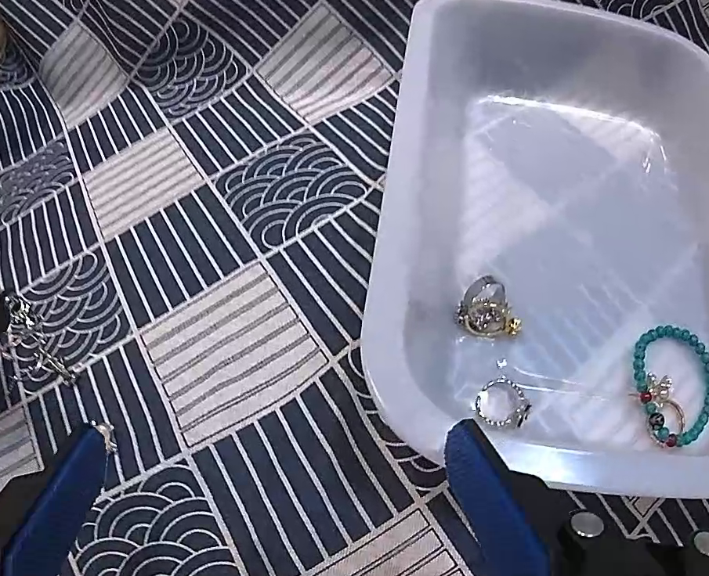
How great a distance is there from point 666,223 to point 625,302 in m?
0.070

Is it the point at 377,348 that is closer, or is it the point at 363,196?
the point at 377,348

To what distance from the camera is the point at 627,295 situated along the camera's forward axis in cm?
22.4

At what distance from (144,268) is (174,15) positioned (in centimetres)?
19.4

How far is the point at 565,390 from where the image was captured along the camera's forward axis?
202 mm

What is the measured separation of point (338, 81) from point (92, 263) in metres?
0.204

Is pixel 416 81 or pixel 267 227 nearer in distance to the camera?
pixel 416 81

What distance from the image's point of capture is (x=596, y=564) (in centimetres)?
6.4

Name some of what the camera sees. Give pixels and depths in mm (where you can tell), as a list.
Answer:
- turquoise bead bracelet (674,392)
- white tray (588,40): 261 mm
- blue patterned cloth (244,165): 284 mm

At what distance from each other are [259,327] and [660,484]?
181 mm

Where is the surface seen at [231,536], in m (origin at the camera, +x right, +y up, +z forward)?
(-0.047, -0.102, 0.173)

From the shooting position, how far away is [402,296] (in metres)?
0.154

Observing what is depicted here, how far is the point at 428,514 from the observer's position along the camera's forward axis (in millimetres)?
177

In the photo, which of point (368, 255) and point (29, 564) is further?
point (368, 255)

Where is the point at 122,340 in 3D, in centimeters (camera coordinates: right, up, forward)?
(-11.7, -2.7, 22.4)

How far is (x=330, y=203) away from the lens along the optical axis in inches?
10.39

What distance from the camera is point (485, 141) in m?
0.283

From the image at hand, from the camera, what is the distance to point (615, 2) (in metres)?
0.246
